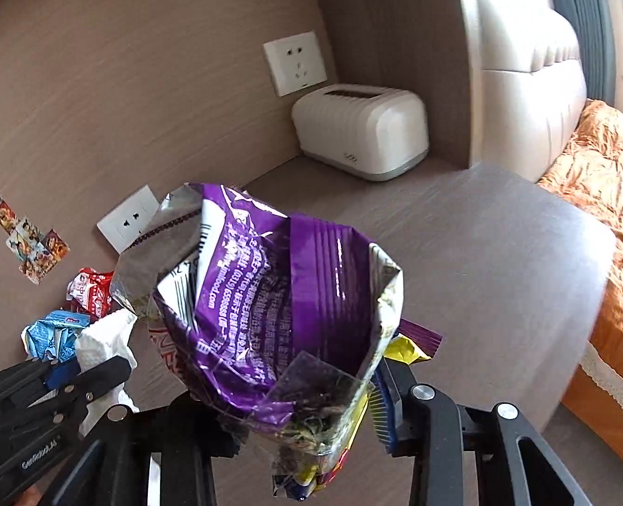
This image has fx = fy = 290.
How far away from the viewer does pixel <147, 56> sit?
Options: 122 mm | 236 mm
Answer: 236 mm
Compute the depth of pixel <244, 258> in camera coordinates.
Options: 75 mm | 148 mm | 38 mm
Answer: 75 mm
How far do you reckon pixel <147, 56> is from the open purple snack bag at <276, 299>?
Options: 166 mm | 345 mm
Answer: 345 mm
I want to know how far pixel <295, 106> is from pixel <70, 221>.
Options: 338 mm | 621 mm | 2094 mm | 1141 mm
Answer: 338 mm
